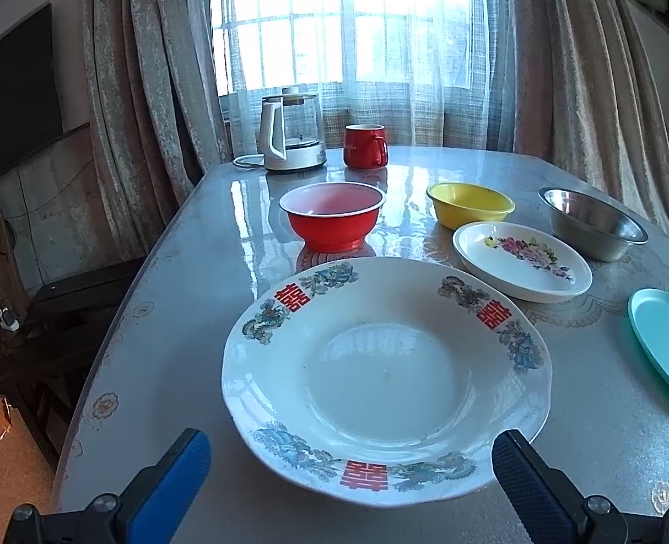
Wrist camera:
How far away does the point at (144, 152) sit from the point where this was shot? 96.5 centimetres
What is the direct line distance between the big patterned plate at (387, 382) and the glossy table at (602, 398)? 16.7 centimetres
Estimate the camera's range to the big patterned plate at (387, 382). 20.5 centimetres
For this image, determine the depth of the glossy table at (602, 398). 17.8 centimetres
